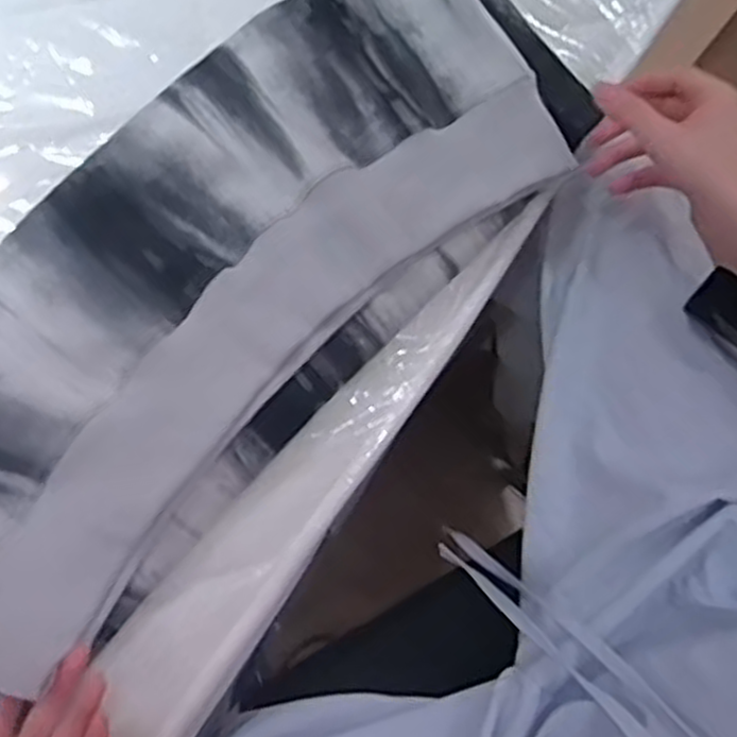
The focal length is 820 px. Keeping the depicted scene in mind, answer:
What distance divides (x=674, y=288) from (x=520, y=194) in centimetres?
11.6

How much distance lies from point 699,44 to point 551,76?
2.851ft

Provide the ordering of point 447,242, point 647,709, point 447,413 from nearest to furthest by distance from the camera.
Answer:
1. point 647,709
2. point 447,242
3. point 447,413

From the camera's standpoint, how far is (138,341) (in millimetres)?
483

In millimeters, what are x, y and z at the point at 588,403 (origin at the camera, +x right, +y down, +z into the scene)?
(141, 22, 556)

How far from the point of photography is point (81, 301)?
19.03 inches

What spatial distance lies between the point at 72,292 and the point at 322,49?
23.3cm

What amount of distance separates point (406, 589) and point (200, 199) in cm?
61.4

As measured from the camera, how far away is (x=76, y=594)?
45.5 cm

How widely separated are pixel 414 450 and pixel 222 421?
0.556 m

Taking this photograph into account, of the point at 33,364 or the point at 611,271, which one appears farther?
the point at 611,271

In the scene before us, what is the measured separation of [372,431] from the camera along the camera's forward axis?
1.773 feet

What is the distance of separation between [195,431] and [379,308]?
0.139 m

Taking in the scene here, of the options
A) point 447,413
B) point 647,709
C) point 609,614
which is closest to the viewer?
point 647,709

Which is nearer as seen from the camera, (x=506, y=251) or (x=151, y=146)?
(x=151, y=146)

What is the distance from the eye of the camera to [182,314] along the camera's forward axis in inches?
19.55

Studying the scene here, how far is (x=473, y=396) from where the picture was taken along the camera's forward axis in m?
1.044

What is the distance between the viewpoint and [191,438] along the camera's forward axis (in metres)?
0.477

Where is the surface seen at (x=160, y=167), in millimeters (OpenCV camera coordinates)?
(-131, -127, 503)

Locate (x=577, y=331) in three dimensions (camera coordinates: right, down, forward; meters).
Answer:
(0.137, -0.025, 0.568)

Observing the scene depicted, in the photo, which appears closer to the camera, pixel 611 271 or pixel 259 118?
pixel 259 118

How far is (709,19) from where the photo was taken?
129.4 centimetres

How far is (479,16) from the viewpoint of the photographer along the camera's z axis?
22.47 inches
